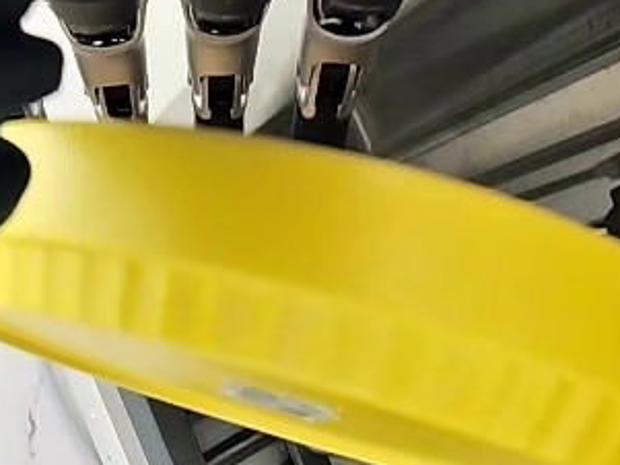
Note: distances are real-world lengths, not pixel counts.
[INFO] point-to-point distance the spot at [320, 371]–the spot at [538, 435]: 1.6 inches
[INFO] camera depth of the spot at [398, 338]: 4.7 inches
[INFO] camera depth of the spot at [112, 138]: 4.9 inches
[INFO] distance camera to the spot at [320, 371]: 4.7 inches
